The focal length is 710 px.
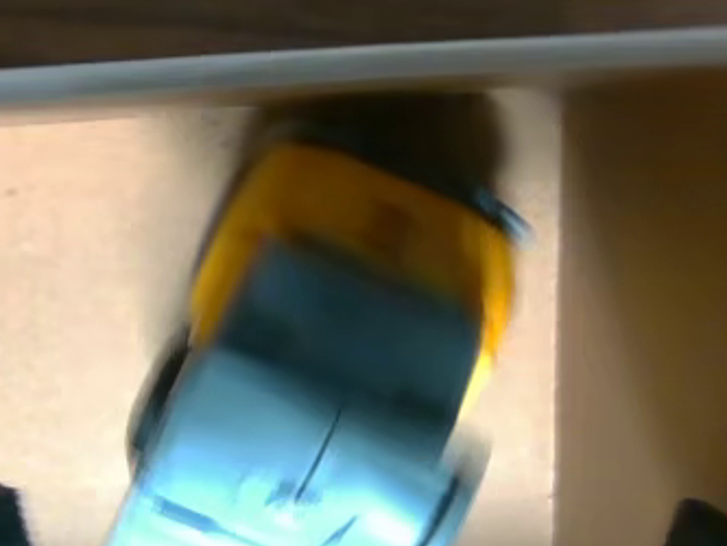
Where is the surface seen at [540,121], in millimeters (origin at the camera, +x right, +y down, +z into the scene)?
(40, -34, 164)

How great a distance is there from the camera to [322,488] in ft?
0.32

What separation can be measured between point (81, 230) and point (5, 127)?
0.03m

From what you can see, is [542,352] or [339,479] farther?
[542,352]

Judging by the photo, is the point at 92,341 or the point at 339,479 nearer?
the point at 339,479

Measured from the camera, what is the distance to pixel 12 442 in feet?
0.59

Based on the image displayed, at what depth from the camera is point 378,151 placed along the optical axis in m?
0.16

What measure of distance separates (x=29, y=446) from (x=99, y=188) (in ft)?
0.23

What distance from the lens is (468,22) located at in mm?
161

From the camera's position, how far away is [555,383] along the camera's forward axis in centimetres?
17.7

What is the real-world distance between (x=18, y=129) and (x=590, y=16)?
0.13 m

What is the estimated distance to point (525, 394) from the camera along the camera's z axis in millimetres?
177

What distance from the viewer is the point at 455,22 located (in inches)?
6.33

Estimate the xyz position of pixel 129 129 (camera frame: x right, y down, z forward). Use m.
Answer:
(-0.054, -0.033, 0.163)

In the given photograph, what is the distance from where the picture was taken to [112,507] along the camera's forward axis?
183 millimetres

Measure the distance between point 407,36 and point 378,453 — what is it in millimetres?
102

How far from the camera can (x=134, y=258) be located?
169mm

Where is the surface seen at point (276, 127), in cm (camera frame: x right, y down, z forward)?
(-2.0, -3.3, 16.3)

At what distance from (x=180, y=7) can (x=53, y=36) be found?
3.0 cm

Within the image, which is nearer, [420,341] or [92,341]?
[420,341]

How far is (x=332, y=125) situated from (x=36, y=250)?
3.07 inches
